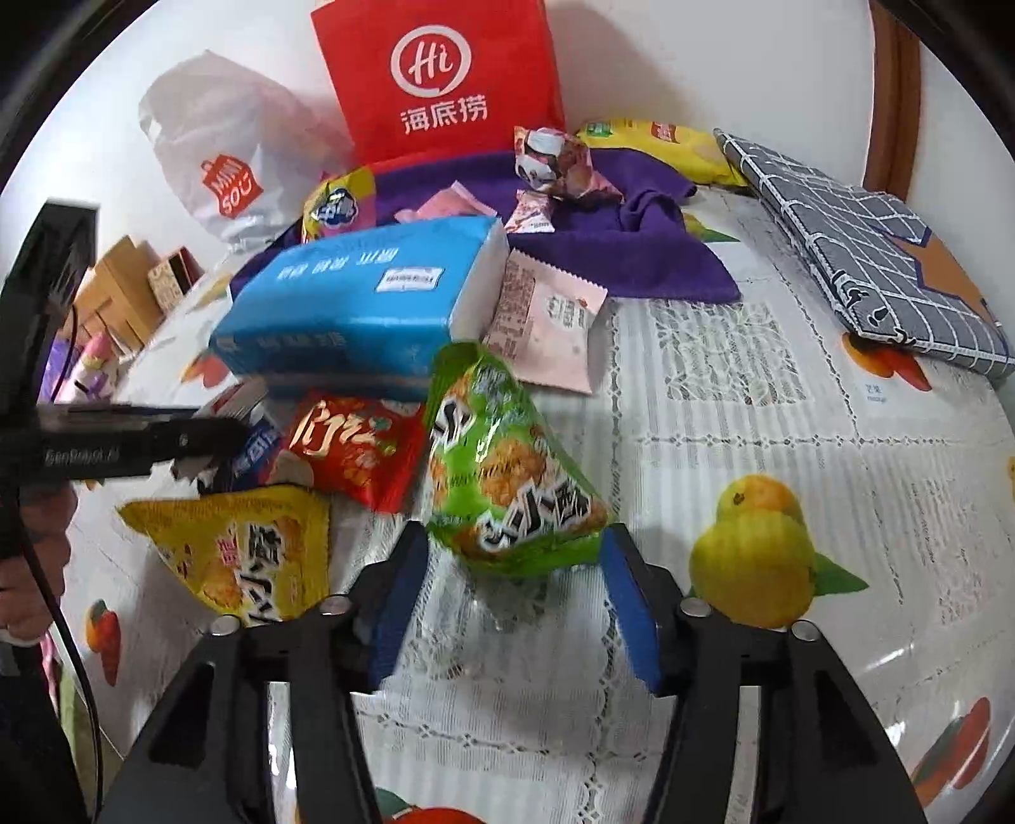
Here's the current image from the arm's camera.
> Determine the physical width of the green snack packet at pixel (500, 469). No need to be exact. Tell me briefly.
I'd say 0.04 m.
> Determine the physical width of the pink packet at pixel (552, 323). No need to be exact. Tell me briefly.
I'd say 0.04 m.
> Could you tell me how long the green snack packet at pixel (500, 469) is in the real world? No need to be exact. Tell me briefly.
About 0.07 m, I think.
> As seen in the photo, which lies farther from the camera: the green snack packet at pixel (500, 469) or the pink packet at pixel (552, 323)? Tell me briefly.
It would be the pink packet.
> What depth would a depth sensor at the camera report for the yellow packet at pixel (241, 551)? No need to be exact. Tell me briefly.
About 0.11 m from the camera.
